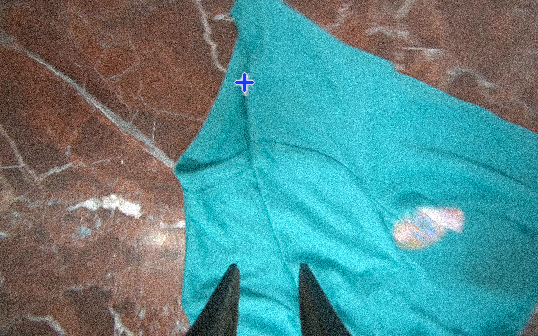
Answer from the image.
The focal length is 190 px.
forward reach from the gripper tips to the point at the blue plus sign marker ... 5.0 in
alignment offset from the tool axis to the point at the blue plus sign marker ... left: 0.8 in / up: 2.9 in
